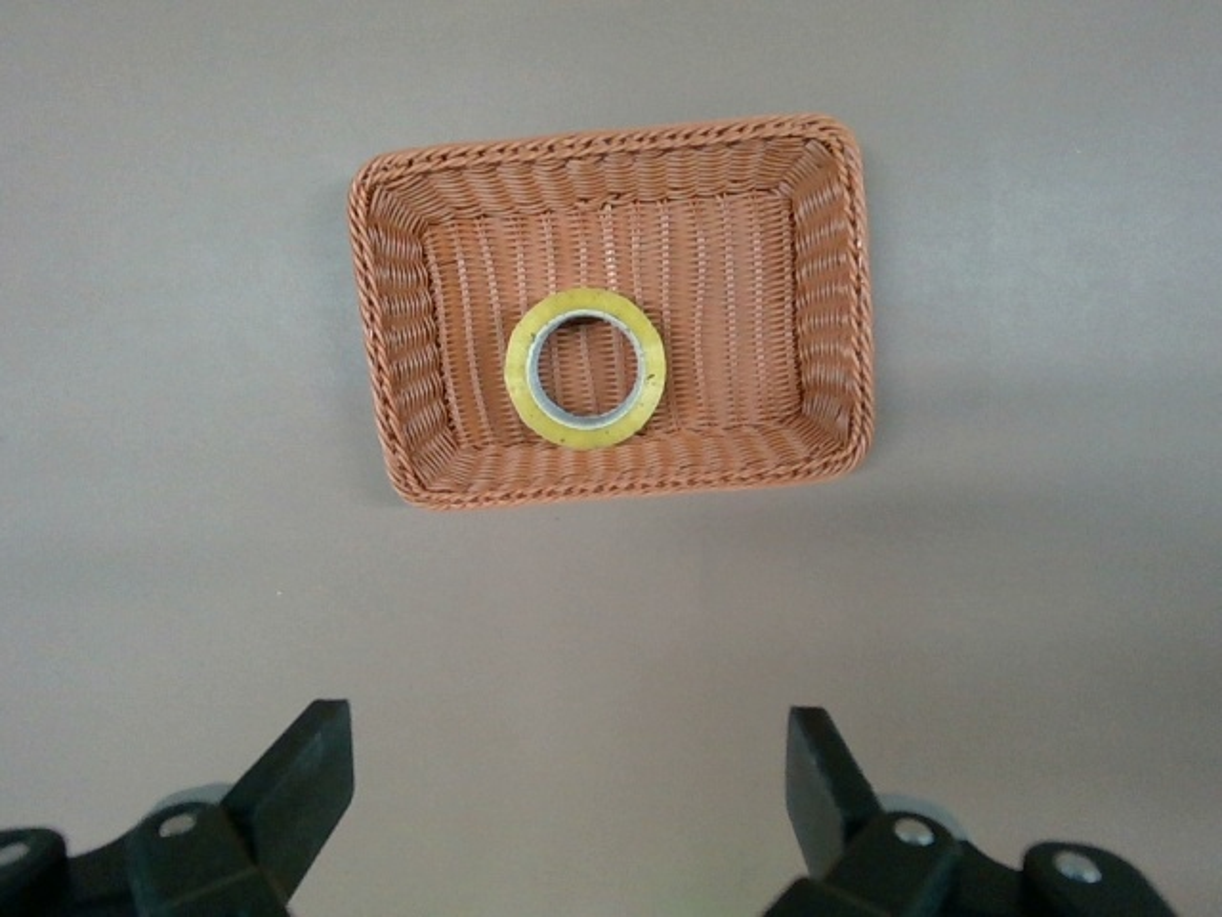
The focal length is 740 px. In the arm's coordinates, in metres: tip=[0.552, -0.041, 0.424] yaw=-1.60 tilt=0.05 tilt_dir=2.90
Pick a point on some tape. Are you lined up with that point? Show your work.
Tape: pixel (575, 430)
Where the gripper would land: (608, 483)
Gap right in the picture ≈ -0.023 m
Gap up in the picture ≈ 0.037 m
Picture right, in the arm's axes = (cos(yaw), sin(yaw)) = (cos(-1.60), sin(-1.60)) = (-0.029, -1.000)
Picture up, in the arm's axes = (-sin(yaw), cos(yaw)) = (1.000, -0.029)
Move = gap right * picture right + gap up * picture up = -0.023 * (-0.029, -1.000) + 0.037 * (1.000, -0.029) = (0.038, 0.022) m
Goal = tip + move = (0.552, -0.041) + (0.038, 0.022) = (0.590, -0.019) m
Length of the move = sqrt(0.038^2 + 0.022^2) = 0.044 m
Lined up (within 0.02 m)? 0.044 >= 0.02, so no
